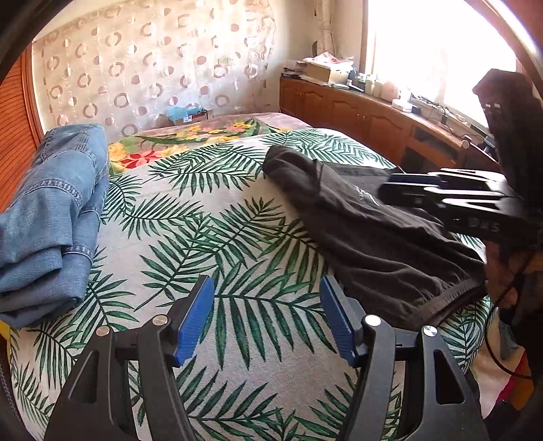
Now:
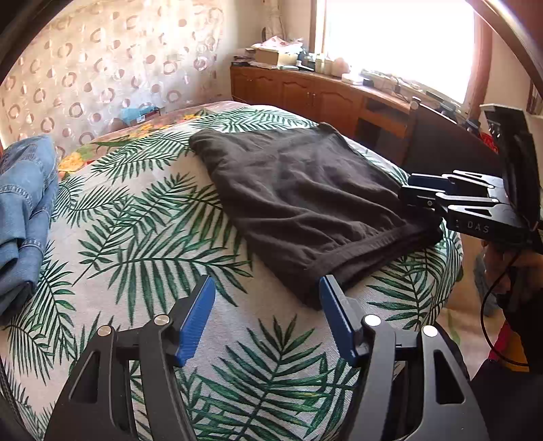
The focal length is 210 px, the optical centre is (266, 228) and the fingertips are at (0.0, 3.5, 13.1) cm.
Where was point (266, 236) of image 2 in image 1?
[368, 287]
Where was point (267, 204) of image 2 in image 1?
[364, 252]
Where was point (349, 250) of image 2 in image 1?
[433, 305]
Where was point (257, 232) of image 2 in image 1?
[361, 283]
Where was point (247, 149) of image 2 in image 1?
[336, 184]
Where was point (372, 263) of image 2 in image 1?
[445, 316]
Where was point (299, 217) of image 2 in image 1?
[398, 273]
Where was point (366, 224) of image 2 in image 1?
[441, 278]
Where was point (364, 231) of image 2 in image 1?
[441, 285]
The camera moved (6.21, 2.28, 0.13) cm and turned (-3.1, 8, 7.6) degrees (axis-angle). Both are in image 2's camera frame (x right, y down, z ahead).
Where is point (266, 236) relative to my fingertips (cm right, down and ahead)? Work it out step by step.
Same point in image 1: (368, 287)
Lens distortion: too large to triangulate
Depth by eye: about 15.7 cm
Right of the camera = (x - centre x) * depth / focal length = (266 - 266) * 15.7 / 210 = 0.0 cm
Down from the camera = (y - centre y) * depth / focal length = (236 - 228) * 15.7 / 210 = 0.6 cm
From the fingertips = (right, down, depth) - fingertips = (0.0, 0.6, 15.7) - (0.0, 3.5, 13.1) = (0.0, -2.9, 2.6) cm
Between the fingers? no
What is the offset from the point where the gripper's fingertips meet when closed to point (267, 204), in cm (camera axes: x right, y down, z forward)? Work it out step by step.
Same point in image 1: (364, 252)
Lens distortion: too large to triangulate
Depth by eye: about 16.8 cm
Right of the camera = (x - centre x) * depth / focal length = (267 - 266) * 16.8 / 210 = 0.1 cm
Down from the camera = (y - centre y) * depth / focal length = (204 - 228) * 16.8 / 210 = -1.9 cm
From the fingertips = (right, down, depth) - fingertips = (0.1, -1.9, 16.8) - (0.0, 3.5, 13.1) = (0.1, -5.4, 3.7) cm
Between the fingers? no
